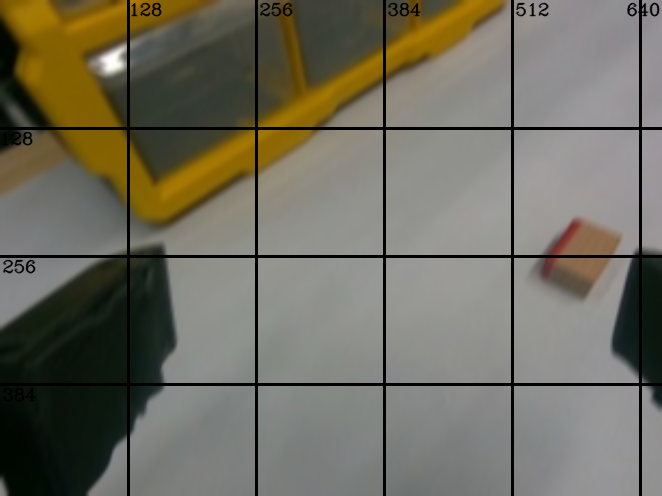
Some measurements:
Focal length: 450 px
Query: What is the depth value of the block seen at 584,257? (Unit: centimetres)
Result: 21.4cm.
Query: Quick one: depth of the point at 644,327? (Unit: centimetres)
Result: 7.7cm.
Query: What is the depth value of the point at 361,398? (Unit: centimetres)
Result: 20.1cm.
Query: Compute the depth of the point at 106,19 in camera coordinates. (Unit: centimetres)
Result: 20.4cm.
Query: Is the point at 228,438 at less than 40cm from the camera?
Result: Yes.
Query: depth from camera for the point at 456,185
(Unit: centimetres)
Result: 27.9cm.
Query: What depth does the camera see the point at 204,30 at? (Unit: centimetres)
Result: 23.3cm.
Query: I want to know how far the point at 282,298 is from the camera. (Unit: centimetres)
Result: 24.2cm.
